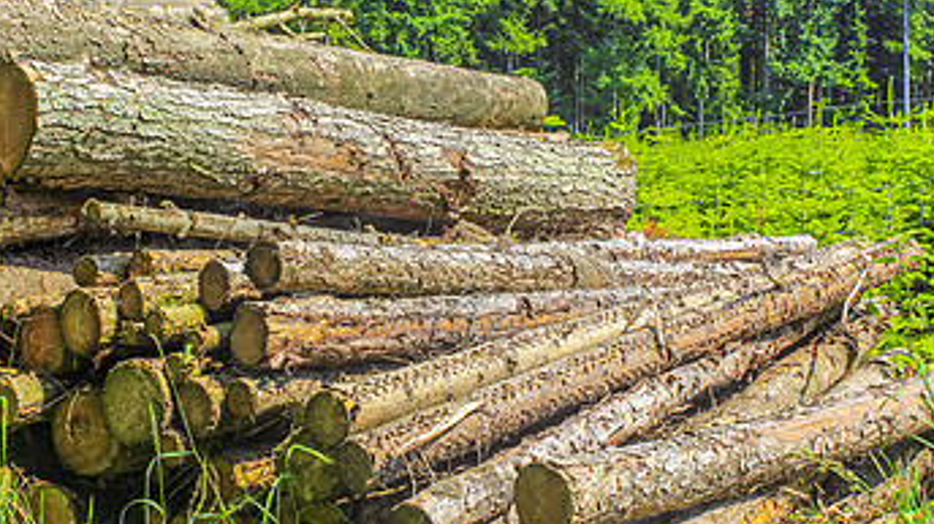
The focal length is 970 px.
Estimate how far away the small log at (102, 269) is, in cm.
365.0
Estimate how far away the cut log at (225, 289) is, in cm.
344.7
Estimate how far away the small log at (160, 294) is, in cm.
344.2
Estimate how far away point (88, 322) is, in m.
3.42
